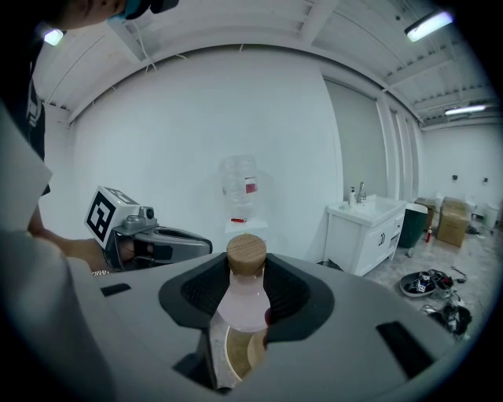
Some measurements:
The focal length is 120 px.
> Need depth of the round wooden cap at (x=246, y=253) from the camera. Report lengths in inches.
3.7 inches
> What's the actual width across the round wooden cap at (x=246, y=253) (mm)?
33 millimetres
